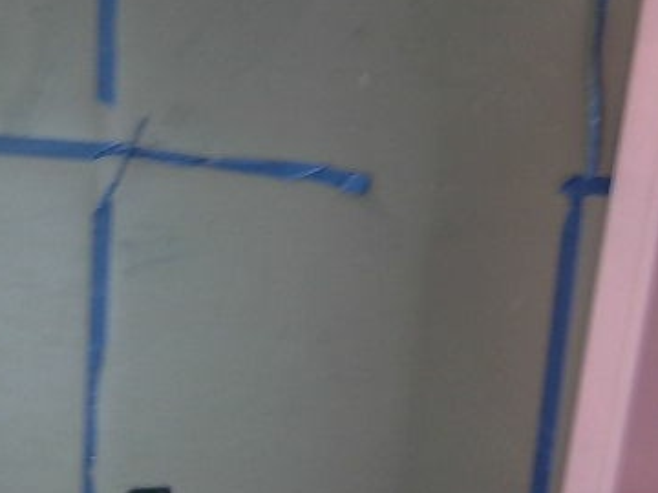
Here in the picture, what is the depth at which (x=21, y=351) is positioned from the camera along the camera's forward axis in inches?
17.90

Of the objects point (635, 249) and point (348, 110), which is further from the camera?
point (348, 110)

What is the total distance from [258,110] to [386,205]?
7.9 cm

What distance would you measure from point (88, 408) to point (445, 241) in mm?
207

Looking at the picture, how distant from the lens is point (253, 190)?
425mm

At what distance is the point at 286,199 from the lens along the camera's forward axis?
425 millimetres

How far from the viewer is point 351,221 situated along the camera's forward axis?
0.424 metres

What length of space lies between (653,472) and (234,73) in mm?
294

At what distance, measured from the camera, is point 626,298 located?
35.3cm

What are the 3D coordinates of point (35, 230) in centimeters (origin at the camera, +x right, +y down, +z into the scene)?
(-15.0, -0.8, 44.0)

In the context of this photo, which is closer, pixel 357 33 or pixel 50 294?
pixel 357 33

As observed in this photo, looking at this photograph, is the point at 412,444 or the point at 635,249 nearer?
the point at 635,249

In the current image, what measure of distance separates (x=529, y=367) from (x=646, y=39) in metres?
0.171

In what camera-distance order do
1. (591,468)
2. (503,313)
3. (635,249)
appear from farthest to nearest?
1. (503,313)
2. (591,468)
3. (635,249)

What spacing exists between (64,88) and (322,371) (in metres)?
0.193

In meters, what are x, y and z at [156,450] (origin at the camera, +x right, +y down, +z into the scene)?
(-0.091, 0.107, 0.460)

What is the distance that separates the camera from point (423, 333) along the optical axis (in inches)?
17.06

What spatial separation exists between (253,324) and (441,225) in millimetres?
109

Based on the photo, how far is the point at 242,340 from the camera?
1.453 feet

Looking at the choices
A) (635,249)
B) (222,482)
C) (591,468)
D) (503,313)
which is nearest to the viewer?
(635,249)

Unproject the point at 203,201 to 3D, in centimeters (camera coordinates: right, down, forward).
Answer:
(-6.3, -2.3, 42.9)

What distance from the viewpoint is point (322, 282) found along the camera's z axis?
432 mm

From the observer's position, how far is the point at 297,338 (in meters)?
0.440
